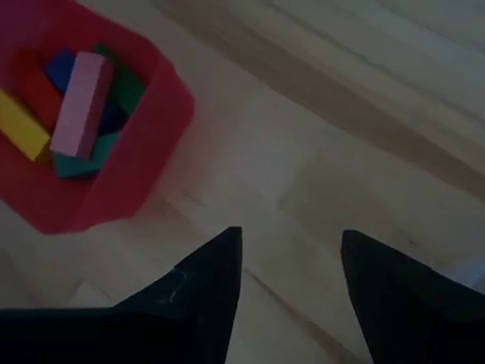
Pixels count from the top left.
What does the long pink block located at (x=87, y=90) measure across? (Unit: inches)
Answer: My estimate is 1 in.
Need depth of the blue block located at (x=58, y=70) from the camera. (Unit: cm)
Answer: 26 cm or so.
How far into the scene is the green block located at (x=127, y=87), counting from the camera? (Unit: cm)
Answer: Around 24 cm.
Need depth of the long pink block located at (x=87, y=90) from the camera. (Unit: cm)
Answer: Depth: 23 cm.
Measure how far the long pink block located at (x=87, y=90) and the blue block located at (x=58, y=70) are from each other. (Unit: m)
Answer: 0.05 m or so.
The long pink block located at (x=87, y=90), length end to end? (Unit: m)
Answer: 0.07 m.
